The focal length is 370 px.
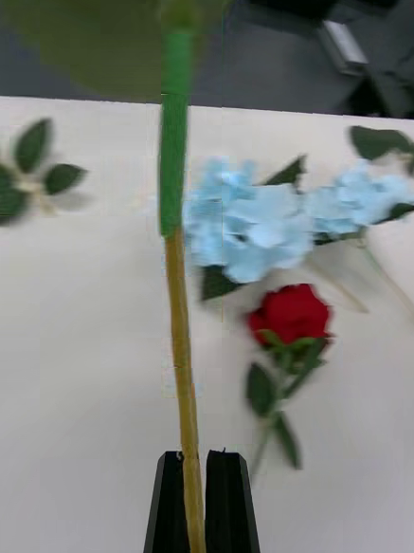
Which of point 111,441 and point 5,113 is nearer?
point 111,441

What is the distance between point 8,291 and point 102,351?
96 mm

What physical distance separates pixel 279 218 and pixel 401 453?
1.019 ft

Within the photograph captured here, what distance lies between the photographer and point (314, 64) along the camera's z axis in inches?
93.58

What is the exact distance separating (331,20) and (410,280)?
291.3 cm

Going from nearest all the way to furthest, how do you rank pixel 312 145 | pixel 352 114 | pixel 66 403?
pixel 66 403 → pixel 312 145 → pixel 352 114

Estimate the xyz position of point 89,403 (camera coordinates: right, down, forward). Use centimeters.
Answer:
(-9.8, 10.6, 30.7)

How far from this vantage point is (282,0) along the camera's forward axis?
95.64 inches

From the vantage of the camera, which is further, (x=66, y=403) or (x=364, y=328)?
(x=364, y=328)

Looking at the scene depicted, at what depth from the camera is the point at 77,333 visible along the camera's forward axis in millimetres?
327

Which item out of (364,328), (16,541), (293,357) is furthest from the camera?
(364,328)

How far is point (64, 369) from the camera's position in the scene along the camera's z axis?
0.310m

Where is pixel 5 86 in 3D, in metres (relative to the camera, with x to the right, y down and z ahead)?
(-0.721, -0.678, 1.310)

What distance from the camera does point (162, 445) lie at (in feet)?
1.039

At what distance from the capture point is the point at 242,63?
203.3cm

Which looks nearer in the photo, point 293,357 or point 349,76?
point 293,357

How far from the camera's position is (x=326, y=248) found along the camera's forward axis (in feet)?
1.682

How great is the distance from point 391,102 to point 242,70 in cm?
92.4

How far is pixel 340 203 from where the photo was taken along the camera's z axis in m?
0.433

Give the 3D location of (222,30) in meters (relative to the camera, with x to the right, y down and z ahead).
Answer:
(0.086, -1.393, 2.090)

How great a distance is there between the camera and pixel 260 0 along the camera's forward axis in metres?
2.390

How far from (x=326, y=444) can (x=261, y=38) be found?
8.116ft

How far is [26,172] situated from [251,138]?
0.322m
